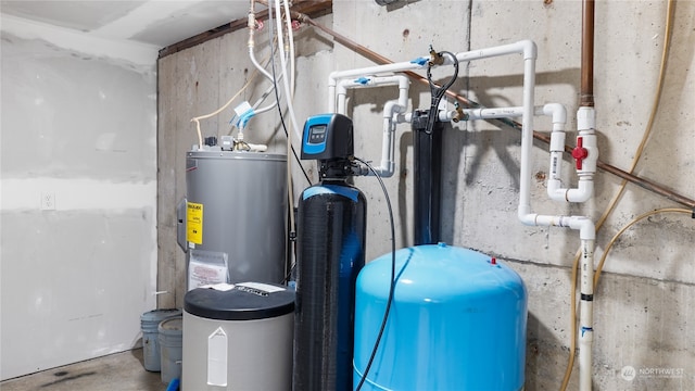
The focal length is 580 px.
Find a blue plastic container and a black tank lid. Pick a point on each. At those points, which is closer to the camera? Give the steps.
Blue plastic container: at (152, 336), depth ≈ 359.4 cm
Black tank lid: at (240, 301), depth ≈ 219.1 cm
Depths: 219.1 < 359.4
Answer: black tank lid
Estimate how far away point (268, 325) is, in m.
2.150
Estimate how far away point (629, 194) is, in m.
1.913
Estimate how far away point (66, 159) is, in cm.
378.2
